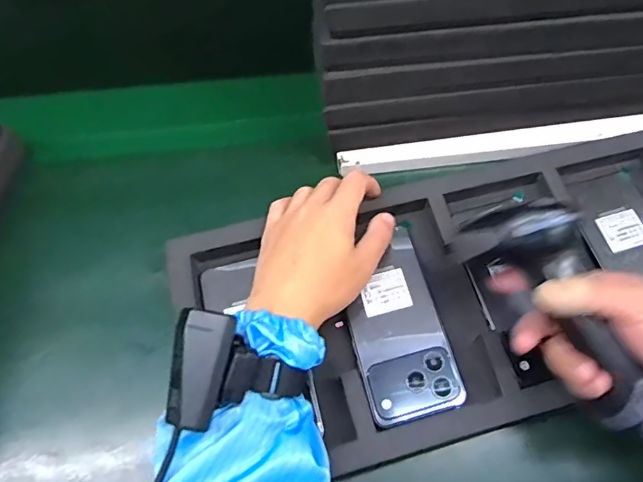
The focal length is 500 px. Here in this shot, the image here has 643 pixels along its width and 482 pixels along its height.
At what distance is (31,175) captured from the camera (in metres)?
0.484

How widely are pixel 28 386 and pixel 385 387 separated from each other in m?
0.294

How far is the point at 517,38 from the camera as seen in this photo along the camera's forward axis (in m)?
0.421

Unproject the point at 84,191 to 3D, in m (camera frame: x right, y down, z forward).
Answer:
(-0.217, -0.047, 0.489)

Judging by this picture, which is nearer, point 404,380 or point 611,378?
point 611,378

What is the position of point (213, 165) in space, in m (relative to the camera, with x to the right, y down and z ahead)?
(-0.105, -0.076, 0.508)

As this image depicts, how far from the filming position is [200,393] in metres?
0.302

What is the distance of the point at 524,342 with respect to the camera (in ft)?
1.045

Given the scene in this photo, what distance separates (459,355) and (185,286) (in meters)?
0.233

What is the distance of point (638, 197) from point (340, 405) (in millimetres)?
343

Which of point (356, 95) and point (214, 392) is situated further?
point (356, 95)

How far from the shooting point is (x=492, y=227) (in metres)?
0.339

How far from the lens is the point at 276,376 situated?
33.8 centimetres

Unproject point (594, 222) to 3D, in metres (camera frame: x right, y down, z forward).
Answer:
(0.258, -0.017, 0.445)

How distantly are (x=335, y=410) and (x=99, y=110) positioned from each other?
1.390 ft

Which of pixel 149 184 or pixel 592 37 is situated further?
pixel 149 184

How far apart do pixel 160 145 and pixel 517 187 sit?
1.181ft

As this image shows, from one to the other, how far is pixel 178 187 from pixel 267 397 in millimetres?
251

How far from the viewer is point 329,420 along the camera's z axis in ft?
1.277

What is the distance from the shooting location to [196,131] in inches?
21.37

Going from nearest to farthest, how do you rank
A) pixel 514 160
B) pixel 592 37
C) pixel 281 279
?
pixel 281 279, pixel 592 37, pixel 514 160

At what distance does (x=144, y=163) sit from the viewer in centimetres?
50.5

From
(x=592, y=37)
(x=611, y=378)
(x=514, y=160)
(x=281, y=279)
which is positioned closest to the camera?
(x=611, y=378)
